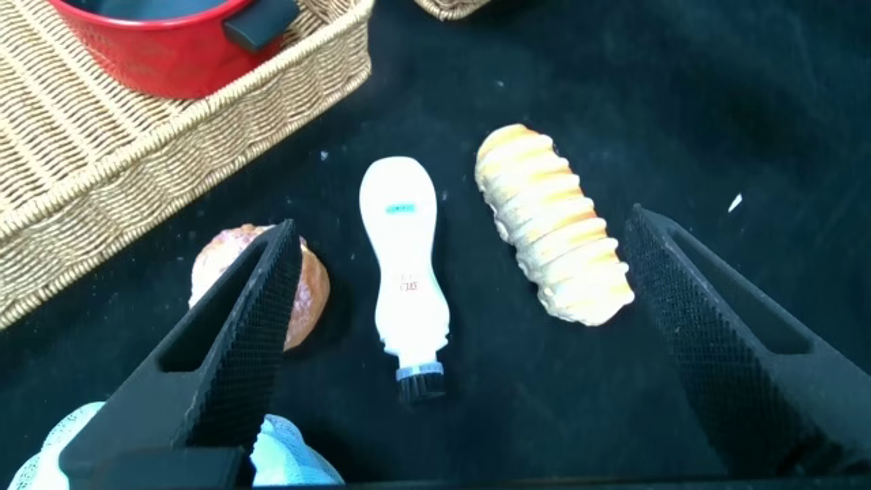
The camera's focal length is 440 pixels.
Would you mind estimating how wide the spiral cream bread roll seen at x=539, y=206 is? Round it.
Roughly 6 centimeters.
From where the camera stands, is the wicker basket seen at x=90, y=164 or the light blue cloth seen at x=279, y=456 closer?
Should be the light blue cloth.
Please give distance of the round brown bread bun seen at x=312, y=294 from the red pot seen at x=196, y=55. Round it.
18 centimeters
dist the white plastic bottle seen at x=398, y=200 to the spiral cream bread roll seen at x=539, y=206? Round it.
I'd say 9 centimeters.
